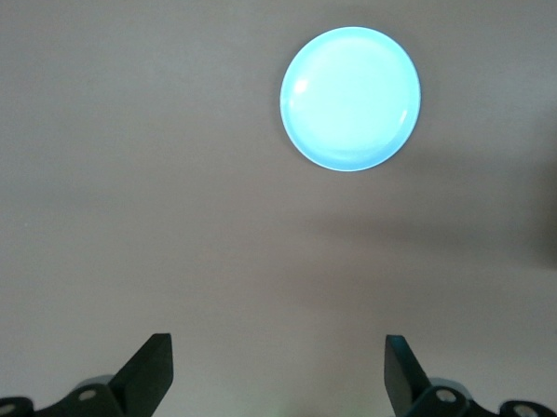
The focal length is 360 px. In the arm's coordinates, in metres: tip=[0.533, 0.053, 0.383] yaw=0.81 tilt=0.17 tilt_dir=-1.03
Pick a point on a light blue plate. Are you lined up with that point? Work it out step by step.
Light blue plate: at (350, 85)
Where the gripper would land: (305, 194)
Gap right in the image ~ 0.064 m
Gap up in the image ~ 0.153 m
Image right, in the arm's axes = (cos(yaw), sin(yaw)) = (cos(0.81), sin(0.81)) = (0.689, 0.724)
Image up, in the arm's axes = (-sin(yaw), cos(yaw)) = (-0.724, 0.689)
Move = gap right * image right + gap up * image up = 0.064 * (0.689, 0.724) + 0.153 * (-0.724, 0.689) = (-0.067, 0.152) m
Goal = tip + move = (0.533, 0.053) + (-0.067, 0.152) = (0.466, 0.205) m
Length of the move = sqrt((-0.067)**2 + 0.152**2) = 0.166 m
Lined up (within 0.02 m)? 0.166 >= 0.02, so no
